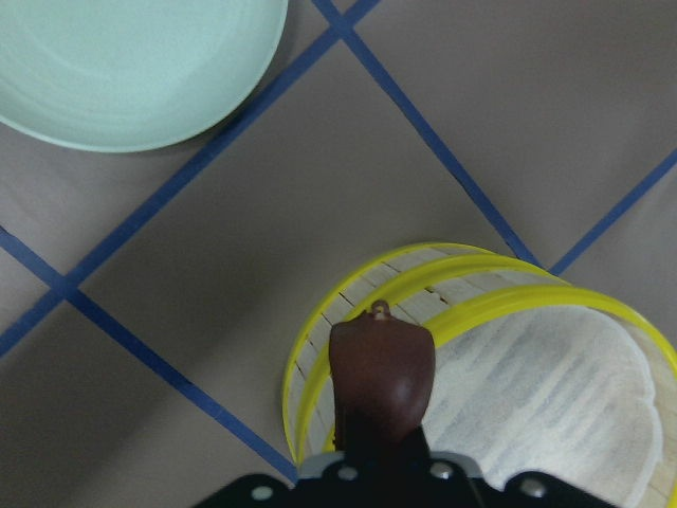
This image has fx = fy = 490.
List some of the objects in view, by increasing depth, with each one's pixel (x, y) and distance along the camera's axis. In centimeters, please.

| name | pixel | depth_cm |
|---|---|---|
| light green plate | [97, 75] | 26.8 |
| yellow rimmed bamboo steamer | [535, 369] | 28.0 |
| white steamer cloth | [567, 393] | 28.4 |

